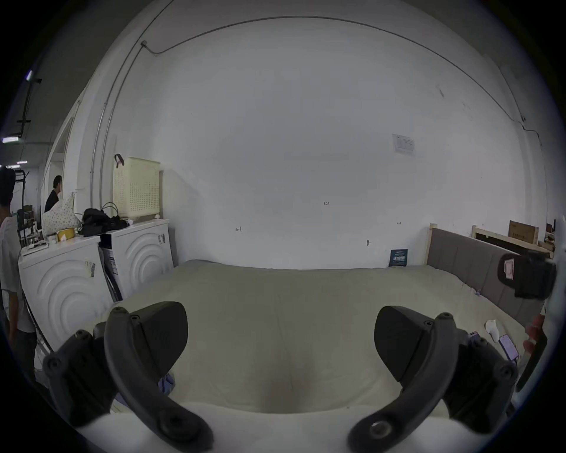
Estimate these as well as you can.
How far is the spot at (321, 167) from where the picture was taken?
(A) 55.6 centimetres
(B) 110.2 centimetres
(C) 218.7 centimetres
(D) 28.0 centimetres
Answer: (B)
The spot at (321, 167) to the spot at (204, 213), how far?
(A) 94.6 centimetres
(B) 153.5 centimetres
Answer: (A)
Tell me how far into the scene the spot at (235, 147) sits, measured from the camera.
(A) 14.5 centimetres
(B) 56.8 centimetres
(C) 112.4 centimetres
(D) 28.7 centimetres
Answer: (C)
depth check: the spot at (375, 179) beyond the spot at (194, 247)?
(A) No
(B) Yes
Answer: (A)
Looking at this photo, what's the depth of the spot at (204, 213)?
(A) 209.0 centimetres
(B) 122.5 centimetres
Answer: (B)
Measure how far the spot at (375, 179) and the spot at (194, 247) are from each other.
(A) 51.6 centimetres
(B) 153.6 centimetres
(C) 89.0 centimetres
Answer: (B)
